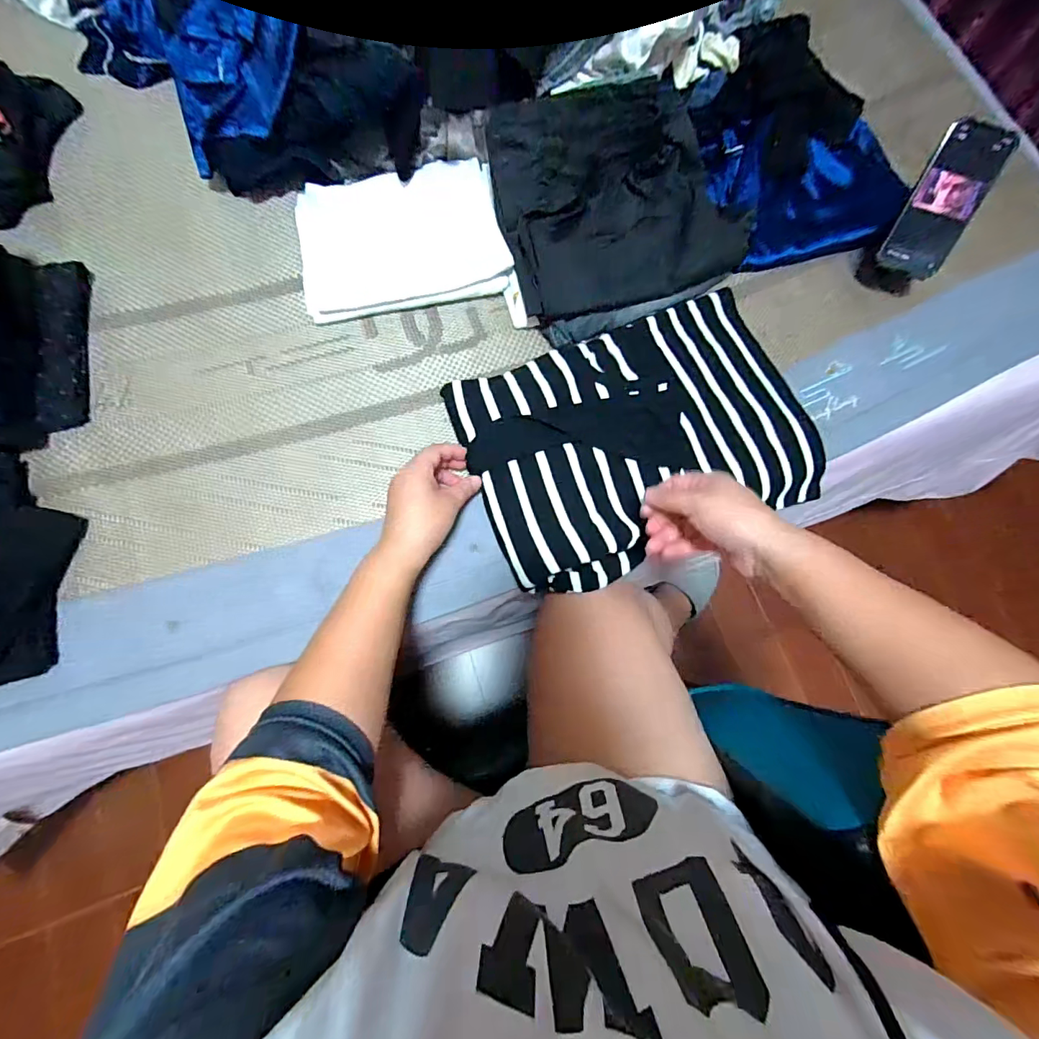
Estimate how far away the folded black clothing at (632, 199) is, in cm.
58.4
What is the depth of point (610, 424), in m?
0.510
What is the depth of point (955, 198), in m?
0.545
